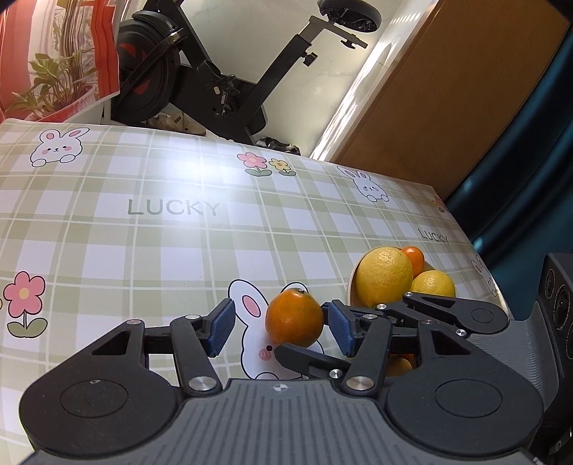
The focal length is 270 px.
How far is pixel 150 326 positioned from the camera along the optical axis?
16.3 cm

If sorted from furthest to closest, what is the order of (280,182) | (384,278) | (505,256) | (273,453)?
(505,256) > (280,182) > (384,278) > (273,453)

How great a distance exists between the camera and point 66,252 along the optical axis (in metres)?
0.162

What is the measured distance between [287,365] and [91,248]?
6.78 inches

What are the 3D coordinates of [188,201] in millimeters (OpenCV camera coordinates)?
(-90, -39, 249)

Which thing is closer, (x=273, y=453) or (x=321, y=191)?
(x=273, y=453)

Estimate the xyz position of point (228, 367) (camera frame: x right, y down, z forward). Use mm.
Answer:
(-36, 87, 168)

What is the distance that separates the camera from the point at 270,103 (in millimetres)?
1093

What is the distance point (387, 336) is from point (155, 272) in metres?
0.171

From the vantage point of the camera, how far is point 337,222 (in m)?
0.321

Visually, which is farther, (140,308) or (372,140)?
(372,140)

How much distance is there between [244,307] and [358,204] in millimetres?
242

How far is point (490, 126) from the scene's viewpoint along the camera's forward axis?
0.446 metres

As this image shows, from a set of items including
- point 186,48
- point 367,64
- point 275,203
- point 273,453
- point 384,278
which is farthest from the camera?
point 367,64

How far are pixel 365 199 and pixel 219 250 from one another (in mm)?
253

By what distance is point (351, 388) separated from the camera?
55mm

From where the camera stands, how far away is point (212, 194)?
267 mm

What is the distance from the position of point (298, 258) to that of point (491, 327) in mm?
183

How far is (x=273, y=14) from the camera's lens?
0.816 metres

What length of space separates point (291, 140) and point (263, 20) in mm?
596

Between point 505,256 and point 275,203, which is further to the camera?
point 505,256

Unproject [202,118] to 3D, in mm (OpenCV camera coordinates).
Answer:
(-305, -482, 935)

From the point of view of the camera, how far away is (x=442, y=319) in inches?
6.12
